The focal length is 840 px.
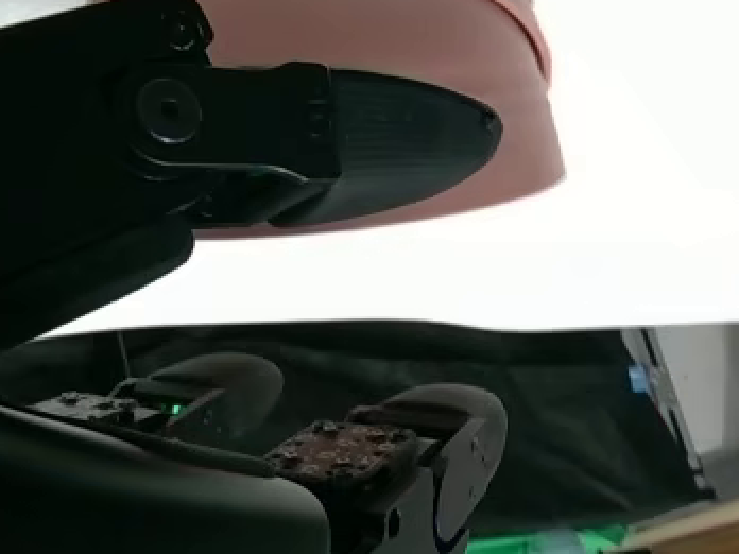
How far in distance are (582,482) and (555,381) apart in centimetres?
12.6

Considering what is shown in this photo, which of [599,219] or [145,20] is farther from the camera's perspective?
[599,219]

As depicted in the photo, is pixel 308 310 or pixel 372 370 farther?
pixel 372 370

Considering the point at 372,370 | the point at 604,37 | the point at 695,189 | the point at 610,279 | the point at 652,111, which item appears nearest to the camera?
the point at 604,37

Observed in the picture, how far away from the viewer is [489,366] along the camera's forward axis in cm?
96.1

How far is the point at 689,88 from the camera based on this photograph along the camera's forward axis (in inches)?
14.84

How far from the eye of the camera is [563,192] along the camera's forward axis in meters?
0.440

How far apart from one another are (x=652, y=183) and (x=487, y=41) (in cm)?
31.1

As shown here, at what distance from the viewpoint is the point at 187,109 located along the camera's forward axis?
0.308ft

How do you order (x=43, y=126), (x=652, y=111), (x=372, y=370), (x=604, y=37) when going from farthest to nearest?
(x=372, y=370) > (x=652, y=111) > (x=604, y=37) > (x=43, y=126)

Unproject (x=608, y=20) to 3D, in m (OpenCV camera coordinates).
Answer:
(0.090, -0.097, 0.320)

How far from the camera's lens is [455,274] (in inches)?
20.13

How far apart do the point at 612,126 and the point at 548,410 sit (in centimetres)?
65.0

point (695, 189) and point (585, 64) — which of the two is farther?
point (695, 189)

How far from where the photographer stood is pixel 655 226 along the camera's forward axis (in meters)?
0.509

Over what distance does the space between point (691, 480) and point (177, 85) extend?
3.656 feet

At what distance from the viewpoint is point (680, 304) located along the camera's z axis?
0.660m

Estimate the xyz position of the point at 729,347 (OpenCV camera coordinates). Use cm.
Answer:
(82.5, 16.1, 192.7)

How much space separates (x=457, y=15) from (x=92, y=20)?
0.322 ft

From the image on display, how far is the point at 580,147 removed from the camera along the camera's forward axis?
40.2cm

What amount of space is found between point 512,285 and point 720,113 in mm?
184

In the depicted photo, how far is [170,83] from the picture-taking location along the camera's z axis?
0.304ft

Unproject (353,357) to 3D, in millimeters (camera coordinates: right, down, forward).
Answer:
(-16, 82, 850)
